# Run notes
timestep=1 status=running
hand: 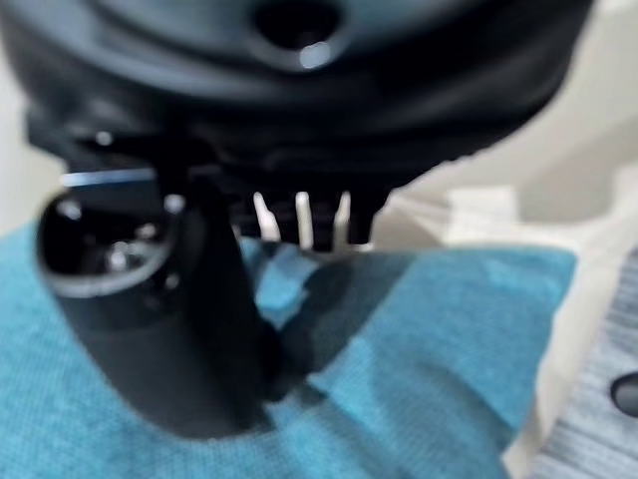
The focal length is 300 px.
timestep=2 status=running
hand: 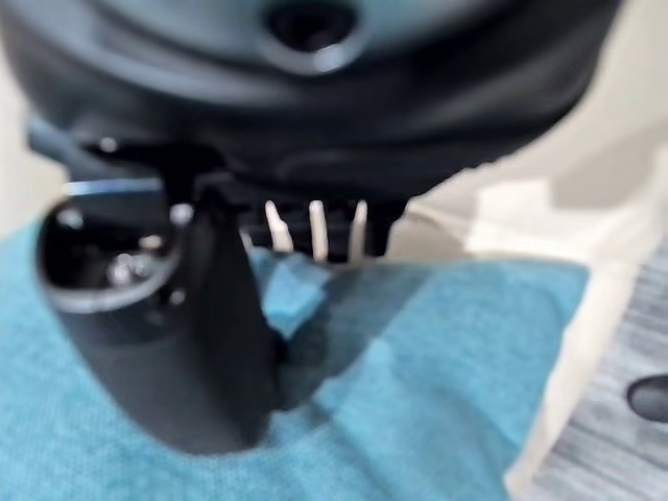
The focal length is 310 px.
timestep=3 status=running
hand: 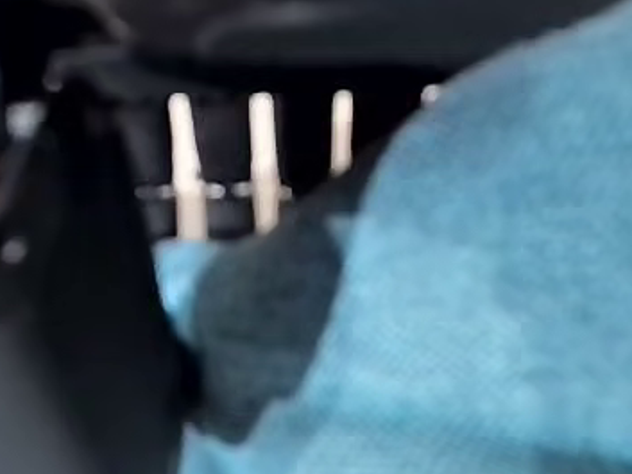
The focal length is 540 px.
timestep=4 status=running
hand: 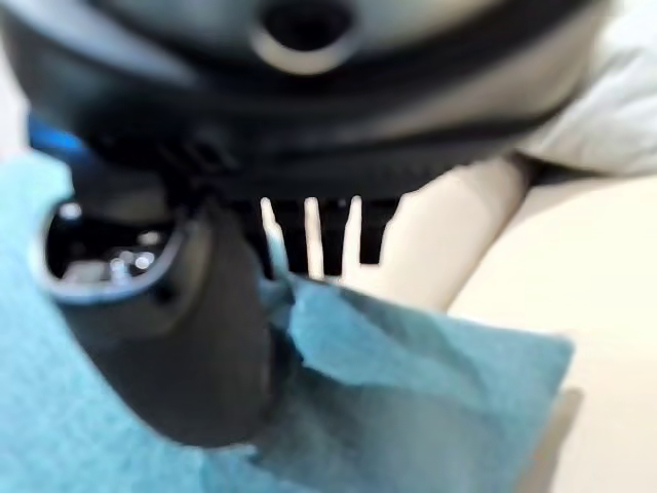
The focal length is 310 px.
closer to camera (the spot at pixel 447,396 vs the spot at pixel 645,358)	The spot at pixel 447,396.
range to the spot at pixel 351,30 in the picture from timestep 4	4.2 centimetres.
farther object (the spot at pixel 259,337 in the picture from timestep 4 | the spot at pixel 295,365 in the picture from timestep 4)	The spot at pixel 295,365 in the picture from timestep 4.
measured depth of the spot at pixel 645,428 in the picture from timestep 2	46.6 centimetres.
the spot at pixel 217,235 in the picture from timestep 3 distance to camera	14.1 centimetres.
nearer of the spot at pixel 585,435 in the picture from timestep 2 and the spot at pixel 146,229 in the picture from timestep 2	The spot at pixel 146,229 in the picture from timestep 2.
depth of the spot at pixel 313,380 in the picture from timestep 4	12.9 centimetres.
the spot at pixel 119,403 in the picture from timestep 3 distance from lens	8.6 centimetres.
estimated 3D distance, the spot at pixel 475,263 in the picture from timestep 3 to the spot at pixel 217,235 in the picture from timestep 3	6.7 centimetres.
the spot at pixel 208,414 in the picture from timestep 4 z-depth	8.2 centimetres.
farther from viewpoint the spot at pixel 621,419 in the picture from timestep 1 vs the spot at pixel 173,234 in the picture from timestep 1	The spot at pixel 621,419 in the picture from timestep 1.
